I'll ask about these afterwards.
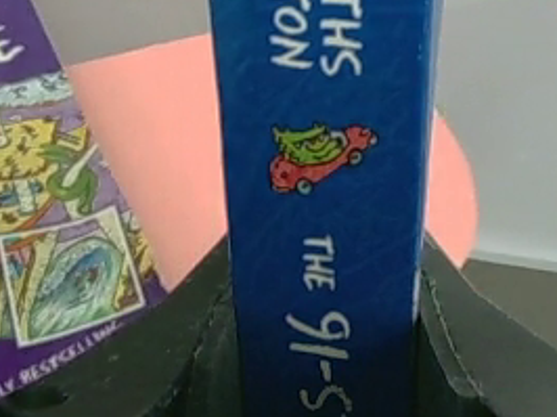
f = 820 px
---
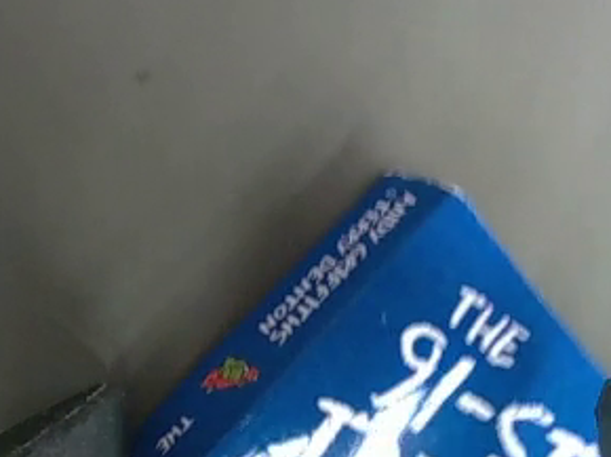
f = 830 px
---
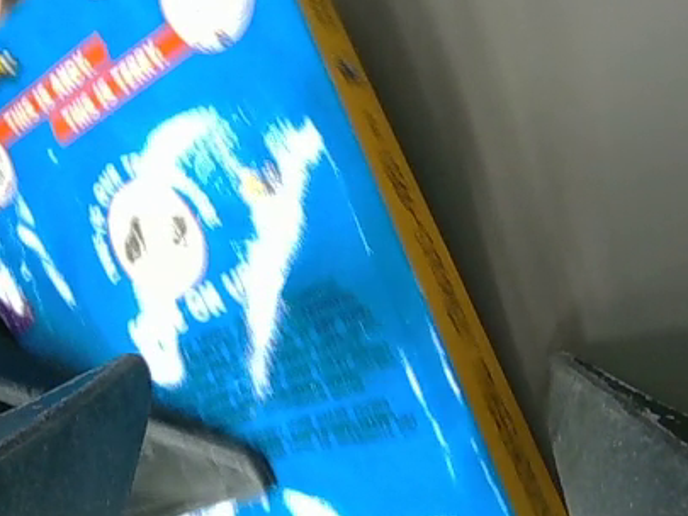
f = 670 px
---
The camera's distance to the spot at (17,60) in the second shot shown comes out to 12.5 centimetres.
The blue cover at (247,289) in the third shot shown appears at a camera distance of 16.2 centimetres.
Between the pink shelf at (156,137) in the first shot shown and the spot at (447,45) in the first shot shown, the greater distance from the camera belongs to the spot at (447,45) in the first shot shown.
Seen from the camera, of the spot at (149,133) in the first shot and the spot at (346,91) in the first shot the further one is the spot at (149,133) in the first shot.
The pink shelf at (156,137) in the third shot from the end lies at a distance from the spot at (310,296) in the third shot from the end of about 29.5 centimetres.
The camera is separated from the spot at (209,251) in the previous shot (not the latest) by 14.8 centimetres.
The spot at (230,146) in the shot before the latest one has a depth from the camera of 14.6 centimetres.
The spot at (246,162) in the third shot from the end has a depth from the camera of 9.1 centimetres.
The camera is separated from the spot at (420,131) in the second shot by 16.8 centimetres.
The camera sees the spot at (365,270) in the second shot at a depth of 13.7 centimetres.
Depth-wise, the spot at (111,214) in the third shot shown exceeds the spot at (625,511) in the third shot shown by 7.0 centimetres.
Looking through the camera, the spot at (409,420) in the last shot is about 15.1 centimetres away.
